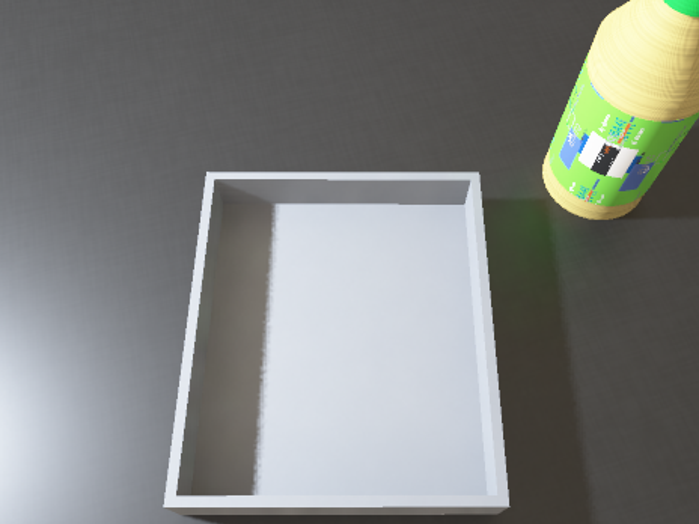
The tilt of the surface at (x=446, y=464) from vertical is 90 deg.
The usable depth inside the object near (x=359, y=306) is 0.025 metres.
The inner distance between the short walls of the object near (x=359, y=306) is 0.160 metres.
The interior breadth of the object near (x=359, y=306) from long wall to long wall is 0.136 metres.
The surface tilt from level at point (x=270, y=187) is 89 deg.
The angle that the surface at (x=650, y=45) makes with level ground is 60 deg.
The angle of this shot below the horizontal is 63 deg.
